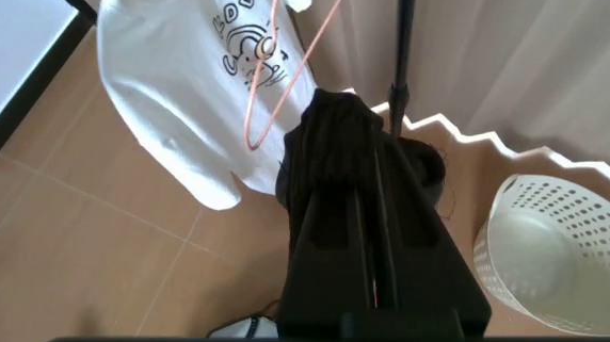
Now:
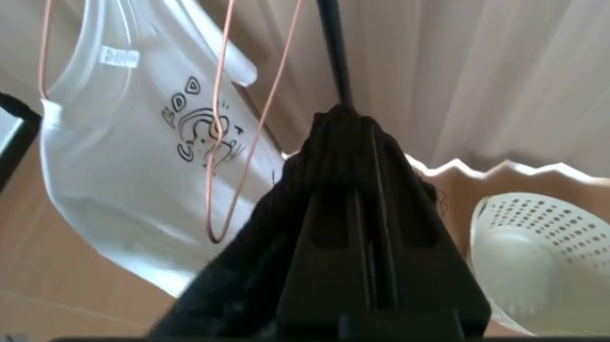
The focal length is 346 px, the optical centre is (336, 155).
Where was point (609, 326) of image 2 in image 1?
[609, 323]
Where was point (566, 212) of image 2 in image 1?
[597, 206]
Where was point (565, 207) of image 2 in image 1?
[597, 201]
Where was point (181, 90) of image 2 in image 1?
[235, 0]
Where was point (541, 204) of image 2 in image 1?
[572, 193]
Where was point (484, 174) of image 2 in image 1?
[518, 154]
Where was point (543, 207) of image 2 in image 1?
[573, 196]
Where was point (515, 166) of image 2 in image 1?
[552, 155]
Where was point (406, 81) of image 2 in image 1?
[463, 38]
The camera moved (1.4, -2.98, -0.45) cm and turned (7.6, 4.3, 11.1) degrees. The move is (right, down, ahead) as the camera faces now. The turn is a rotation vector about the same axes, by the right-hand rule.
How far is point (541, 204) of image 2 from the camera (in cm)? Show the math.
Match in image 1: (572, 193)
Lens distortion: small
With the camera's turn undone = (572, 193) rotated by (-7.6, -4.3, -11.1) degrees = (546, 194)
Disparity in y = 194 - 204 = -10 px
Pixels from centre = 194 - 155 = 39 px
Depth = (focal length × move down - pixels from centre × move ahead) / disparity = (346 × (-2.98) - 39 × (-0.45)) / (-10) = (-1031.08 - (-17.55)) / (-10) = -1013.53 / (-10) = 101.4 cm
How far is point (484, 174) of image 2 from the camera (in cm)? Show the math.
Match in image 1: (518, 154)
Lens distortion: small
With the camera's turn undone = (518, 154) rotated by (-7.6, -4.3, -11.1) degrees = (487, 168)
Disparity in y = 168 - 174 = -6 px, too small to triangulate
Depth by eye ≈ 135.7 cm
